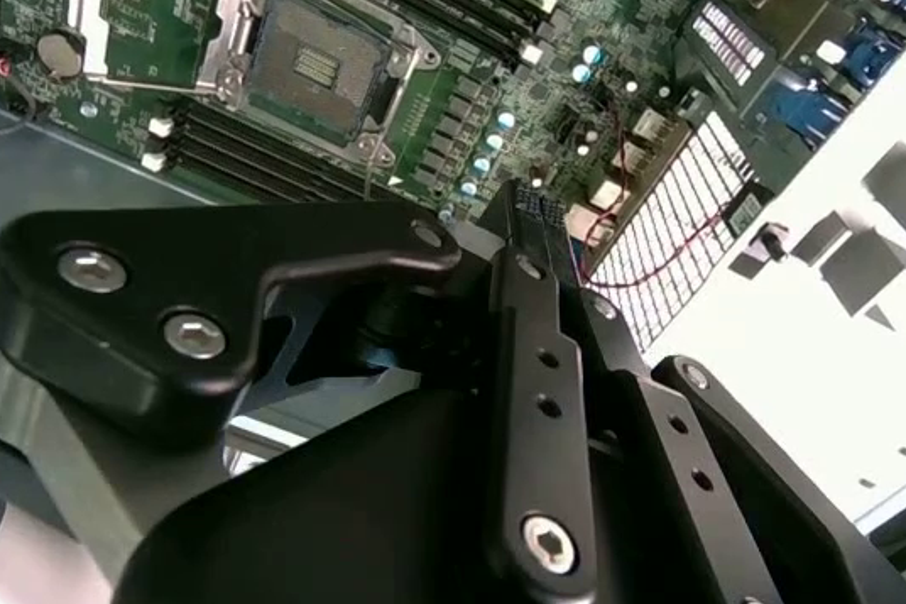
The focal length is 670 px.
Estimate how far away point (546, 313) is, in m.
0.11
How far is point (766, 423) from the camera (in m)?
0.48
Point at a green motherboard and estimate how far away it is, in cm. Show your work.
Position in the image: (428, 73)
Edges: (21, 80), (666, 80)
Span in the image = 666 - 21 = 645 px
Physical span ≈ 31.9 cm
Distance = focal length · physical span / span in the image = 670 · 31.9 / 645 = 33.1 cm
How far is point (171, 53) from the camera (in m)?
0.32
